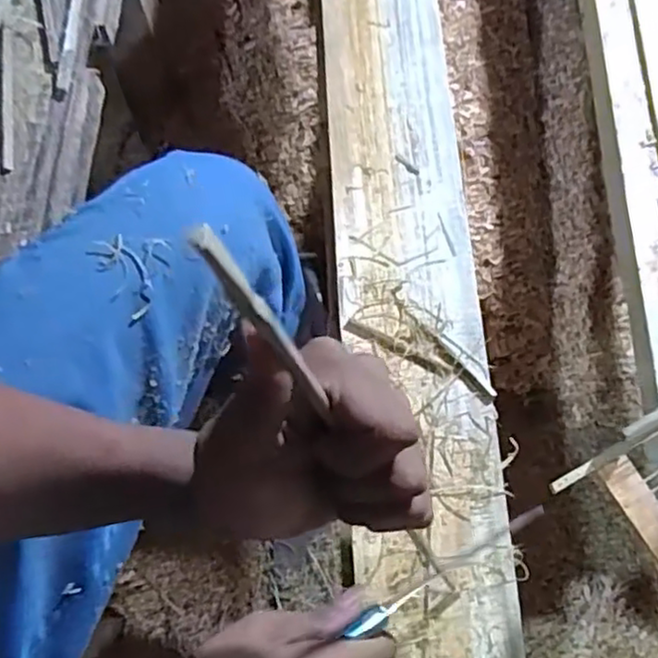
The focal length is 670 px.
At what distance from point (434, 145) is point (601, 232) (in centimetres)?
61.3

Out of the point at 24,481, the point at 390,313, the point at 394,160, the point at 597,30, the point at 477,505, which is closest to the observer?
the point at 24,481

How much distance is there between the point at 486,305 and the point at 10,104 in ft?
1.742

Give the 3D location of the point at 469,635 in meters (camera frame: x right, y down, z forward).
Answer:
(0.097, 0.210, 0.439)

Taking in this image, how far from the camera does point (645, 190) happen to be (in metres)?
0.627

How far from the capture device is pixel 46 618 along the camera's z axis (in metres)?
0.431

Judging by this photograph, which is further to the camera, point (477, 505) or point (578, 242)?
point (578, 242)

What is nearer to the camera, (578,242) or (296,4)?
(578,242)

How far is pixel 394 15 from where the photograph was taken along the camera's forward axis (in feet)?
2.212

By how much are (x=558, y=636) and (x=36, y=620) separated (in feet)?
2.275

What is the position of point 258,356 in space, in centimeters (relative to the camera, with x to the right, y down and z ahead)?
(-2.0, 0.9, 21.4)

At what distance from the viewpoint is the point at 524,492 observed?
860 millimetres

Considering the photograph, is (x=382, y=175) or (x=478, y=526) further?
(x=382, y=175)

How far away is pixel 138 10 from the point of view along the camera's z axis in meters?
0.970

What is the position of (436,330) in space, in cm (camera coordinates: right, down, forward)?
(8.8, 0.2, 52.8)

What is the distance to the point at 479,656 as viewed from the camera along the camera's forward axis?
43.3 cm

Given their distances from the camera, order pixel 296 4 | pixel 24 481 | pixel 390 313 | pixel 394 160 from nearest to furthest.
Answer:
1. pixel 24 481
2. pixel 390 313
3. pixel 394 160
4. pixel 296 4

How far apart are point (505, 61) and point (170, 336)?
2.524 feet

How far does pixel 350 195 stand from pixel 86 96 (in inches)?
11.79

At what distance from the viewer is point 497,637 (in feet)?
1.441

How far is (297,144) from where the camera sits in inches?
40.77

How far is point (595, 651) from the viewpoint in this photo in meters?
0.848

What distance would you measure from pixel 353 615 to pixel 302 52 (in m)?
0.929
